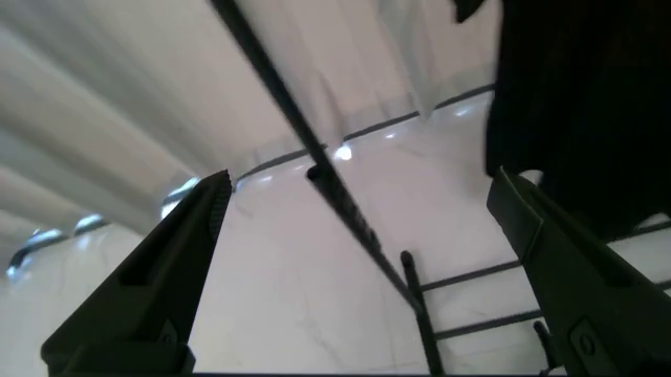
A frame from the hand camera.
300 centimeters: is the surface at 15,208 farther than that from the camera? No
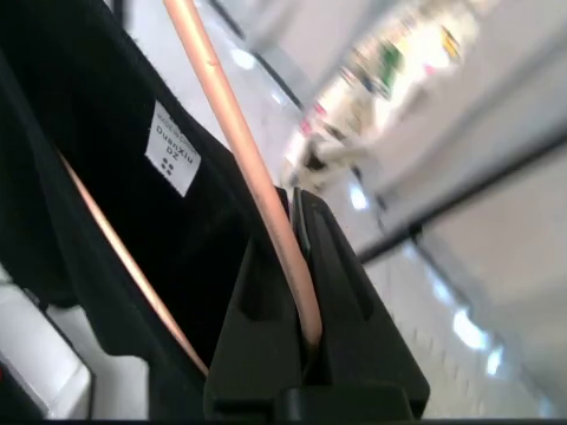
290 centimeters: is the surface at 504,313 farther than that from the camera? No
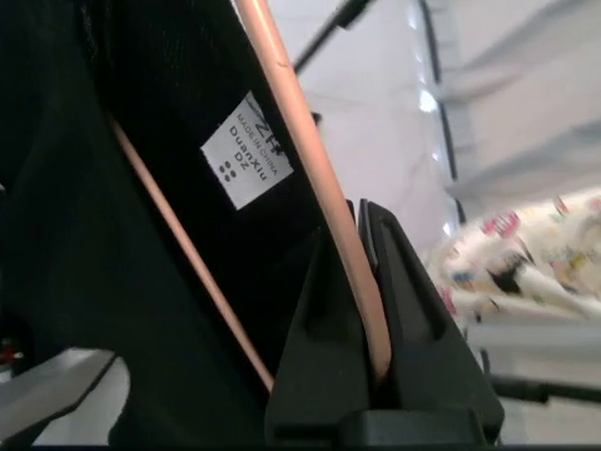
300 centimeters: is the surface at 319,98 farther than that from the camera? No
